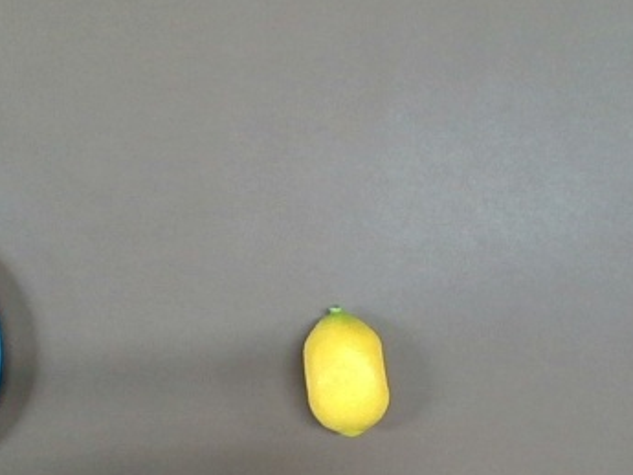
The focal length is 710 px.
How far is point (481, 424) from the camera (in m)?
0.540
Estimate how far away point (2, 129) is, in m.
0.526
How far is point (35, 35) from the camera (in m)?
0.519
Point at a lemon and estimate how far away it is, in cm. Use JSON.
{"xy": [347, 384], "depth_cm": 47.5}
